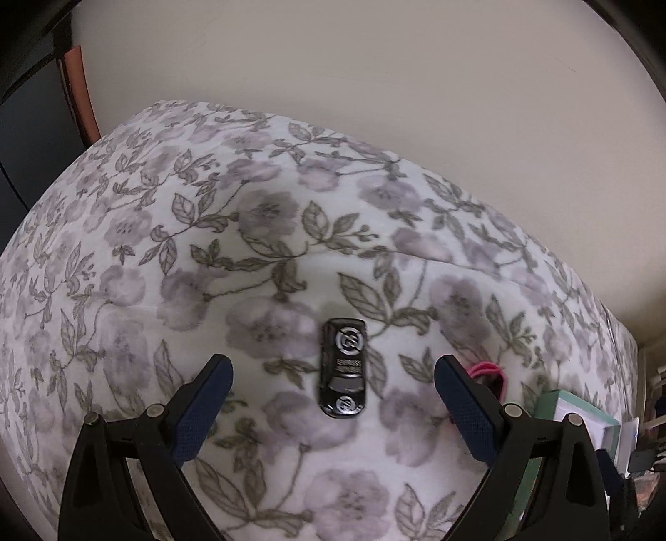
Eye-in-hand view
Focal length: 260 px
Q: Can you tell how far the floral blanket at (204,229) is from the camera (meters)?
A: 0.227
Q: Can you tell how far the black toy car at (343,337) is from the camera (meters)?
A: 0.169
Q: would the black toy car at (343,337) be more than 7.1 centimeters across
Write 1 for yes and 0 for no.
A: 0
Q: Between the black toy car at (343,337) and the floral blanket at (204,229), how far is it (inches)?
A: 6.8
